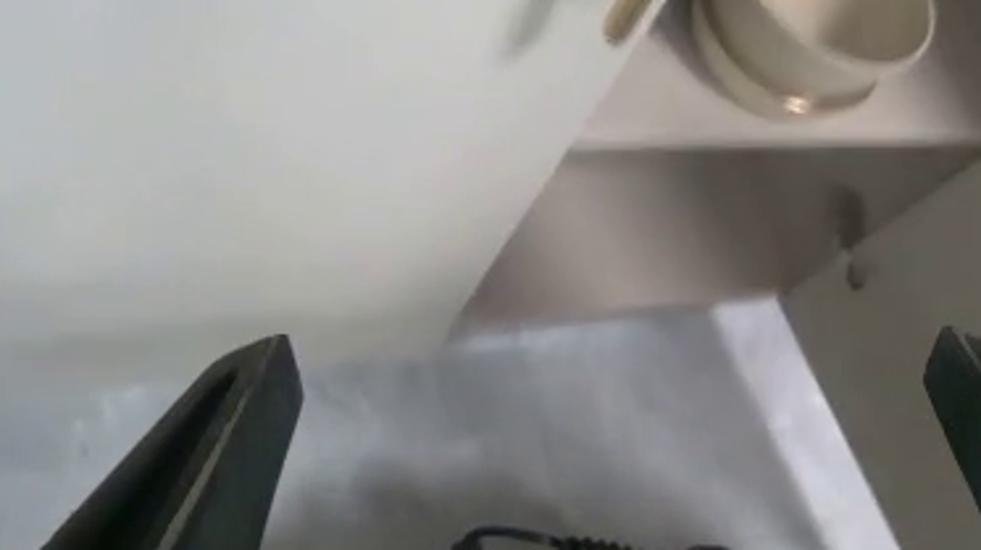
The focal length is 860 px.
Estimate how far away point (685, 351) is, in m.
0.940
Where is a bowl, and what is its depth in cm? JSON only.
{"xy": [816, 3], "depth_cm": 55.1}
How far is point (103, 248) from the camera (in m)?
0.371
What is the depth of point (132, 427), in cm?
70.8
